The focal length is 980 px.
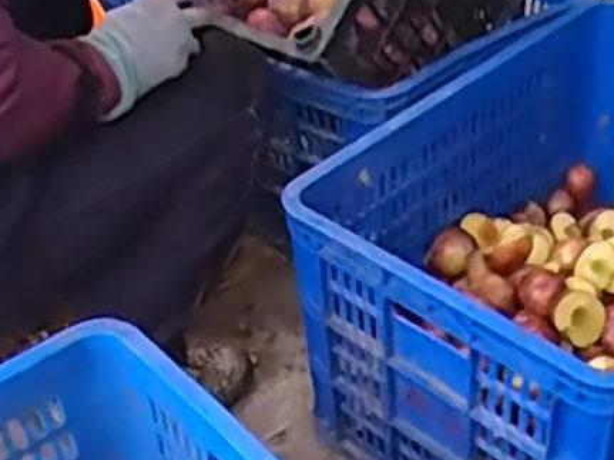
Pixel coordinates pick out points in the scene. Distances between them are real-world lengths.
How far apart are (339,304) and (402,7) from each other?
0.383 metres

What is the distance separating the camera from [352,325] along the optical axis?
2.940ft

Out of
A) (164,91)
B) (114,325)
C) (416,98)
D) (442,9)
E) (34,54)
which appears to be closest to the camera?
(34,54)

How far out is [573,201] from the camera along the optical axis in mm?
1251

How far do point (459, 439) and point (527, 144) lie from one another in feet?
1.425

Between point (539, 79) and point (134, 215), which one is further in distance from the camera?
point (539, 79)

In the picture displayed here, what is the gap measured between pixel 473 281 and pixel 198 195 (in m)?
0.292

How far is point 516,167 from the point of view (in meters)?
1.155

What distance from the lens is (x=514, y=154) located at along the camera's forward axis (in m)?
1.140

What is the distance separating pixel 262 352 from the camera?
116.0cm

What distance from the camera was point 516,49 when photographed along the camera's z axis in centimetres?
106.9

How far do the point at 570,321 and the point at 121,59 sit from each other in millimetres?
469

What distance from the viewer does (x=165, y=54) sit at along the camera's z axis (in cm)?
85.6

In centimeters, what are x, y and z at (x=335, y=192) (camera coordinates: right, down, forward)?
(2.7, -3.5, 93.0)

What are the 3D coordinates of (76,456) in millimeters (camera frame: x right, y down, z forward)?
(-186, 183, 799)

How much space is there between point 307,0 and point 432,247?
0.309 meters

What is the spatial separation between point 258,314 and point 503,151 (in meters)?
0.349

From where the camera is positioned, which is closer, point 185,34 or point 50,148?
point 50,148

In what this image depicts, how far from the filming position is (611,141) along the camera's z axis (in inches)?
48.42

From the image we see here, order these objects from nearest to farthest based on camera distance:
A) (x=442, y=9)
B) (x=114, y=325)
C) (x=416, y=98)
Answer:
(x=114, y=325) → (x=416, y=98) → (x=442, y=9)

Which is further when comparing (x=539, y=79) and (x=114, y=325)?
(x=539, y=79)

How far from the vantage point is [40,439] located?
76.4 centimetres

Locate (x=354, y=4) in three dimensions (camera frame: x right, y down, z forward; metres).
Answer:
(0.048, -0.227, 1.000)
